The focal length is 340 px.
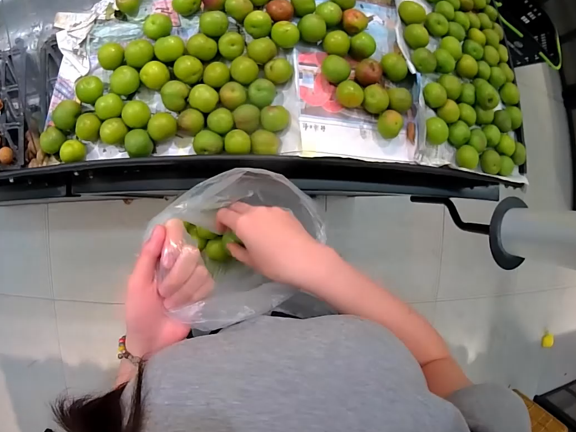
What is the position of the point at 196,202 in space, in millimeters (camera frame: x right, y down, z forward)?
(-84, -13, 311)

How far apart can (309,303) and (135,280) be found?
22.9 centimetres

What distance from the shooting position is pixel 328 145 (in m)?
0.431

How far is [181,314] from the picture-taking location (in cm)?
26.9

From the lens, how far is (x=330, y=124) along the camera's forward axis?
1.427 ft

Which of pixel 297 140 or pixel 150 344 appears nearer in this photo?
pixel 150 344

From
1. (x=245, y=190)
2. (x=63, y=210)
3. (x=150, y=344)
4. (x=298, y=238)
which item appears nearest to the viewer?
(x=150, y=344)

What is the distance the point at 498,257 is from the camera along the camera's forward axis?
0.483 meters

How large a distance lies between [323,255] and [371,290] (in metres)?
0.062

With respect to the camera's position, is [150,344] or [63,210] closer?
[150,344]

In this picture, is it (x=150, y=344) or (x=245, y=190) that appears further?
(x=245, y=190)

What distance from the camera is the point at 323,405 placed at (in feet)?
0.608

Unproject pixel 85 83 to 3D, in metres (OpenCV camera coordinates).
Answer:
(-0.249, -0.179, 0.362)

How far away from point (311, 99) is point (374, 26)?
166 mm

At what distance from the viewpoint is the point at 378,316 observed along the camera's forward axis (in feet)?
1.083

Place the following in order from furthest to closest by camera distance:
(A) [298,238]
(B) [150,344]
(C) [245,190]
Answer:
(C) [245,190], (A) [298,238], (B) [150,344]

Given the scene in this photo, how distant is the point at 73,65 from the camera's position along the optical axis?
1.221 feet

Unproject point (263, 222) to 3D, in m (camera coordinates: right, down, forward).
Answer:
(-0.026, 0.007, 0.354)

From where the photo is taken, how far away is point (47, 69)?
0.368 metres

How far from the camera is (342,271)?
33.9 cm

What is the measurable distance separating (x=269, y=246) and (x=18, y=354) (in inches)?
69.24

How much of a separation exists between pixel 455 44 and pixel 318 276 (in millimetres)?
414

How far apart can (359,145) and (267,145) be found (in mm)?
121
